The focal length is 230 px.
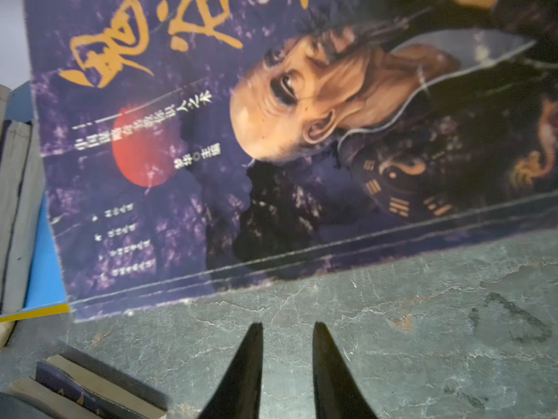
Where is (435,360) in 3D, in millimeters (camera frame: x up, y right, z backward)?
(-115, 129, -192)

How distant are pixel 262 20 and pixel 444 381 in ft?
0.86

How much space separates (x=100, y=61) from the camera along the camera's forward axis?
10.7 centimetres

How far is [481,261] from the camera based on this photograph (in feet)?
0.63

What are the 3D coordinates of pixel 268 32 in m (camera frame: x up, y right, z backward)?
(0.065, -0.004, -0.091)

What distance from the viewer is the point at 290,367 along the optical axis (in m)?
0.23

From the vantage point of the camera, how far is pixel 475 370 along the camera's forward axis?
18.2 cm

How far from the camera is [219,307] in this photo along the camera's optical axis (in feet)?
0.89

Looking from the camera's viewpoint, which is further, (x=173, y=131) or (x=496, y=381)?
(x=496, y=381)

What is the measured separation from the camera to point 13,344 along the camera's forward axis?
393mm

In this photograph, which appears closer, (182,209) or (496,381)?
(182,209)

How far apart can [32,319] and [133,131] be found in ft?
1.55

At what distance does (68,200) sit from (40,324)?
41.8cm

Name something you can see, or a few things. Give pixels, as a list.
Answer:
- purple picture book (274, 145)

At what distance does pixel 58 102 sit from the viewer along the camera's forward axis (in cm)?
11.0

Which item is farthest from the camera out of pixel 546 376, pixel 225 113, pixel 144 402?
pixel 144 402

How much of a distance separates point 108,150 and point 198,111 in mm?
46

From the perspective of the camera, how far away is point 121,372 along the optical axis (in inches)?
12.05
